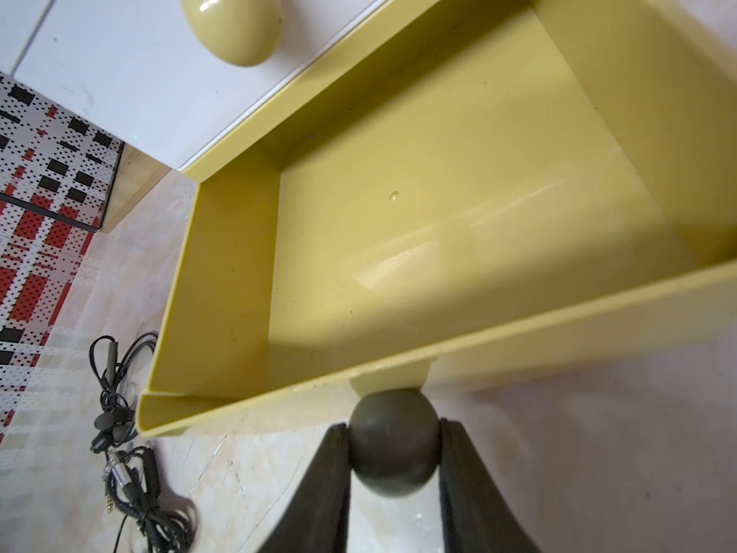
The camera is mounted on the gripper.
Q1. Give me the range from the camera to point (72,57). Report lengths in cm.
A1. 12.5

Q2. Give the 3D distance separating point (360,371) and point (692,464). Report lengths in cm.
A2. 9.9

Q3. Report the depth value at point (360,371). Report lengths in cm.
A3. 8.4

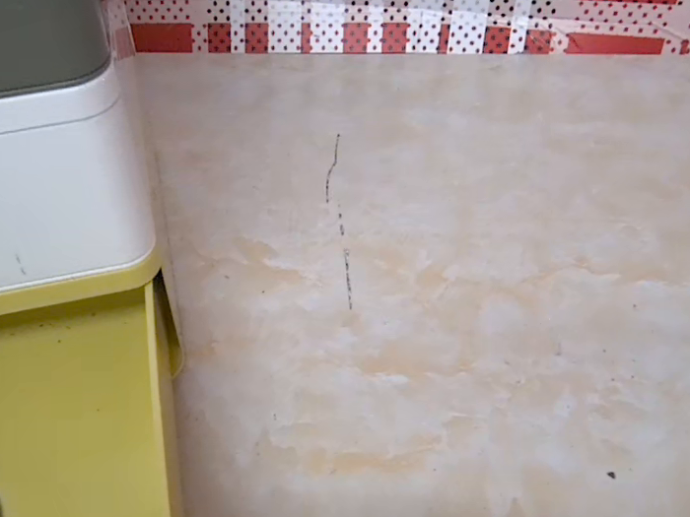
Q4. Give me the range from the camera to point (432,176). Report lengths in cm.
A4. 42.6

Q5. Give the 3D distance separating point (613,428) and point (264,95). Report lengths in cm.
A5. 31.2

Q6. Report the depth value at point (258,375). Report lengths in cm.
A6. 31.4

